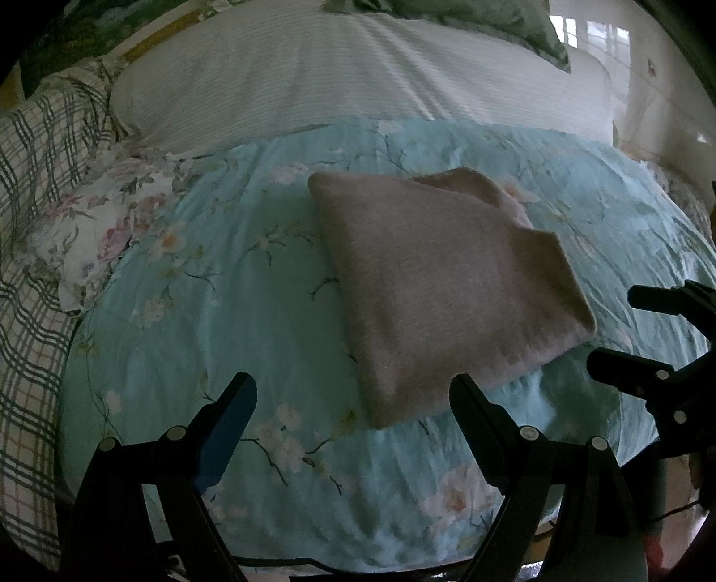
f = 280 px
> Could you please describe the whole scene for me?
A bed is covered with a turquoise floral sheet, and a folded greyish-brown knit item lies on it. A long white striped bolster runs along the back, with a plaid cloth and a floral cloth on the left. Black gripper fingers reach in from the bottom and right edges.
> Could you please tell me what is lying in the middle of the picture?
A folded piece of knit fabric
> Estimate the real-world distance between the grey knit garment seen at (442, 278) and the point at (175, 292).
0.333 m
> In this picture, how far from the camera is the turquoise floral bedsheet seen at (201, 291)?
0.314 m
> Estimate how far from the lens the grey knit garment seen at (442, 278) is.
0.220 m
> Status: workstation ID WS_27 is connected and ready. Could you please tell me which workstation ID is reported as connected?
The connected workstation ID is WS_27.
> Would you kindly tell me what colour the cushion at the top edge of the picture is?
The cushion at the top edge is green.
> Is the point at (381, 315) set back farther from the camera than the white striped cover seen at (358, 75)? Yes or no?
no
